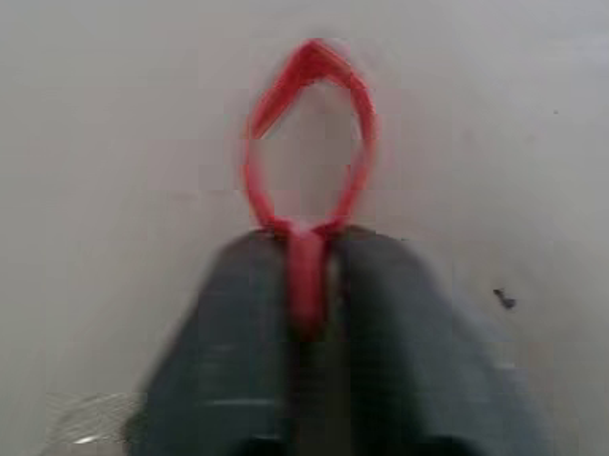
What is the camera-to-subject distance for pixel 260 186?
11.2 centimetres

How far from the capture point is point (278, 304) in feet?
0.242

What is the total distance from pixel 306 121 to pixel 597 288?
57mm

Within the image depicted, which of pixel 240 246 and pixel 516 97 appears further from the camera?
pixel 516 97

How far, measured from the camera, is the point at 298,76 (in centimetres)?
12.3

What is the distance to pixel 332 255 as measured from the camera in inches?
3.54

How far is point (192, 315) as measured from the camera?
7.1cm

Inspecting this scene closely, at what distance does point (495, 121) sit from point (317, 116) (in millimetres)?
33

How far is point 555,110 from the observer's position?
0.398 ft

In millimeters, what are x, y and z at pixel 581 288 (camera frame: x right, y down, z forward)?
(43, 10, 102)

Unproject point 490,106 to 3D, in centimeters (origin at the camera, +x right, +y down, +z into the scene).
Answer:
(3.5, -2.3, 12.2)

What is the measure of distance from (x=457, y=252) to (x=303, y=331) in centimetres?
3.3

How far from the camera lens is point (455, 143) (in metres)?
0.117

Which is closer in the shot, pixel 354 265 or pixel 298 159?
pixel 354 265

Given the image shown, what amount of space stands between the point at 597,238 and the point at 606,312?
0.013 metres

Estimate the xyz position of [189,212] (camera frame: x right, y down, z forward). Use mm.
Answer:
(-20, -3, 109)

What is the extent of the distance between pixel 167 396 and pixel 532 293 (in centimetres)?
6.3

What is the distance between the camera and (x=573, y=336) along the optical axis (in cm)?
9.8

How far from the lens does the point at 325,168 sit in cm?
11.4

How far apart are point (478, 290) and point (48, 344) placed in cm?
6.9

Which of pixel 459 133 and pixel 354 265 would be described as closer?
pixel 354 265
